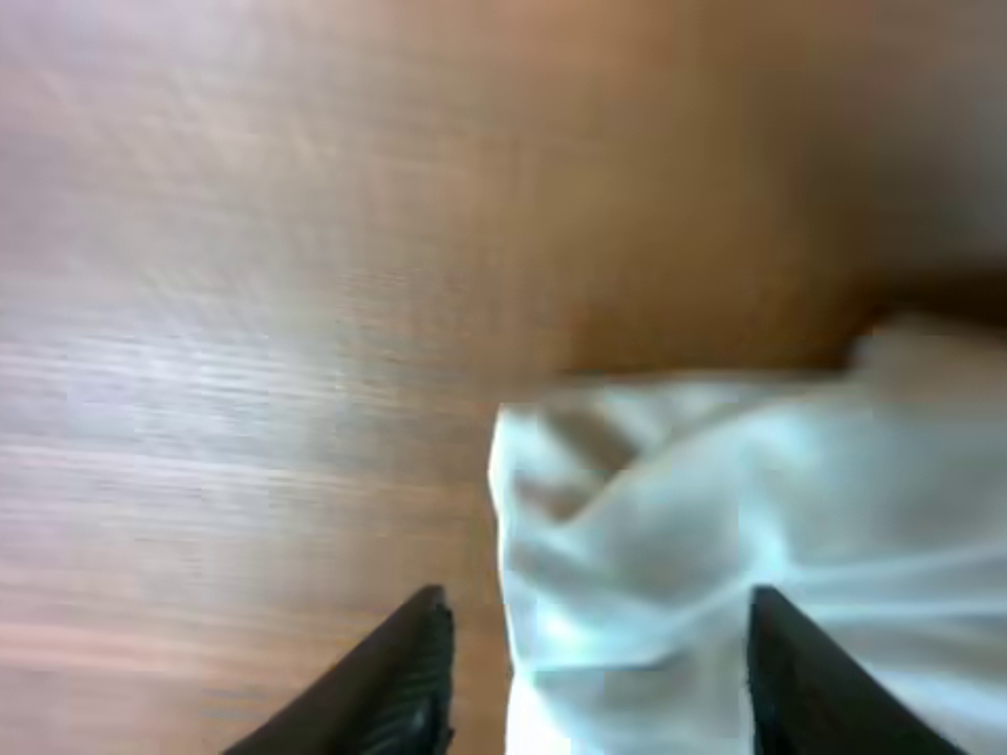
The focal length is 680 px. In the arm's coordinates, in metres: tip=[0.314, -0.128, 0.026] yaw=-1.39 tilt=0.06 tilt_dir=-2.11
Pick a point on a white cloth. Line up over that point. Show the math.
White cloth: pixel (993, 495)
Going straight down, the gripper lands at: (594, 496)
Gap right in the picture ~ 0.069 m
Gap up in the picture ~ 0.003 m
Picture right, in the arm's axes = (cos(yaw), sin(yaw)) = (cos(-1.39), sin(-1.39)) = (0.180, -0.984)
Picture up, in the arm's axes = (-sin(yaw), cos(yaw)) = (0.984, 0.180)
Move = gap right * picture right + gap up * picture up = 0.069 * (0.180, -0.984) + 0.003 * (0.984, 0.180) = (0.015, -0.067) m
New position = tip + move = (0.314, -0.128) + (0.015, -0.067) = (0.329, -0.195) m
Length of the move = sqrt(0.015**2 + (-0.067)**2) = 0.069 m
Lined up before moving (within 0.02 m)? 0.069 >= 0.02, so no
